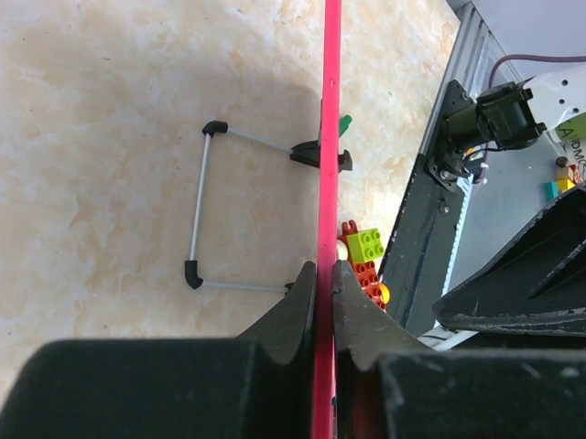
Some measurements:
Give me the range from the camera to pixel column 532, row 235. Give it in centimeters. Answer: About 15.7 centimeters.
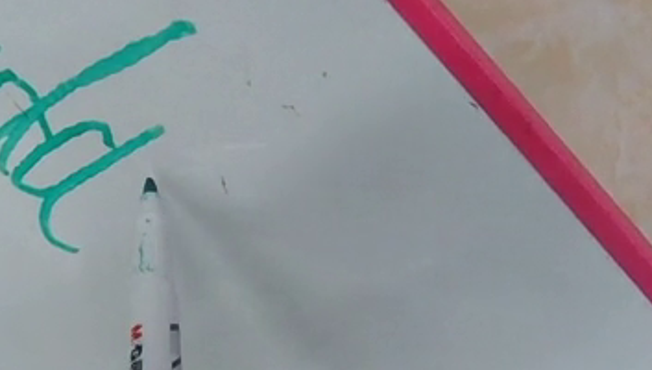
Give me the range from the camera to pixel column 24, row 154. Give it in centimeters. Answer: About 19.3 centimeters.
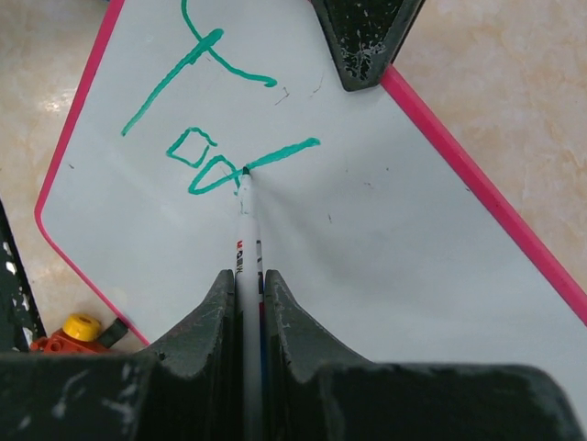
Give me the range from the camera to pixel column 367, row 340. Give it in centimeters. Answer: About 20.9 centimeters.
